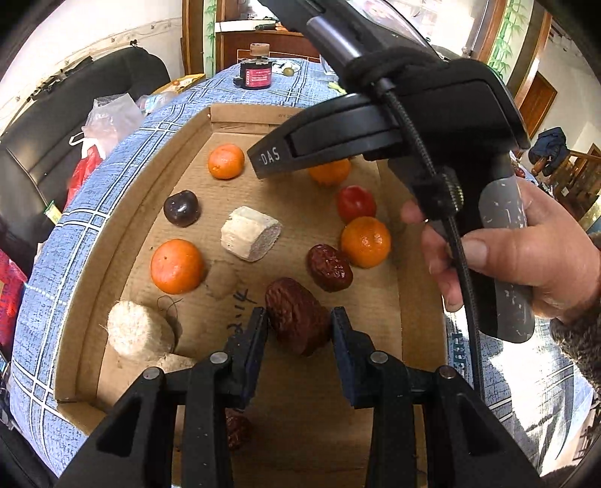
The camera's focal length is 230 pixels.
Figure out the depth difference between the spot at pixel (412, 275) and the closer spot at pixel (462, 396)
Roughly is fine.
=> 9 cm
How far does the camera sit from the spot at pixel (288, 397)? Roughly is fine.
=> 11 cm
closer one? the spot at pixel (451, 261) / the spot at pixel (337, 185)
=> the spot at pixel (451, 261)
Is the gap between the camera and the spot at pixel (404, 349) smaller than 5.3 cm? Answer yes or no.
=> no
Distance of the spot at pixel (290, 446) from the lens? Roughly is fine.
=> 9 cm
